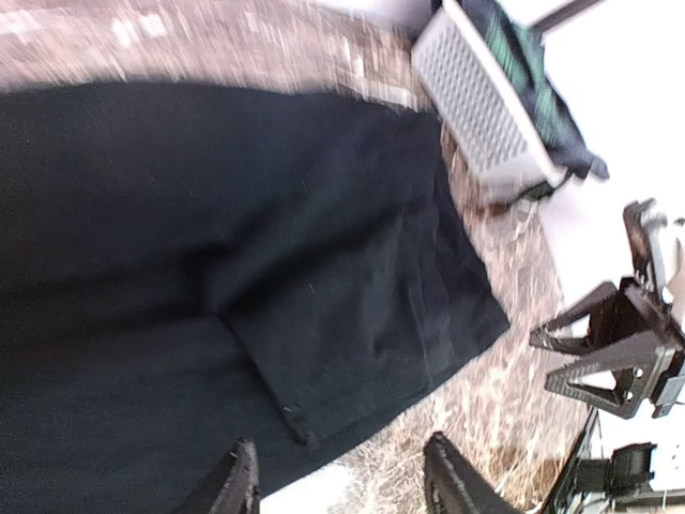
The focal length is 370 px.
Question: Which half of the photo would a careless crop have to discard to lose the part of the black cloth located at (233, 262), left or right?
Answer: Left

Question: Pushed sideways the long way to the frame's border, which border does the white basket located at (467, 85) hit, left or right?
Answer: Left

